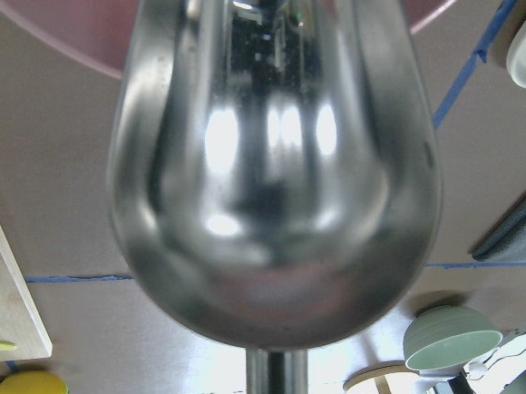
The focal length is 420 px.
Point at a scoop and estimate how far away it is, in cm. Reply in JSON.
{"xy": [273, 177], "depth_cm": 9.5}
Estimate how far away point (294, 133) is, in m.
0.10
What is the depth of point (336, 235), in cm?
9.9
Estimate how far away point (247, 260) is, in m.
0.10
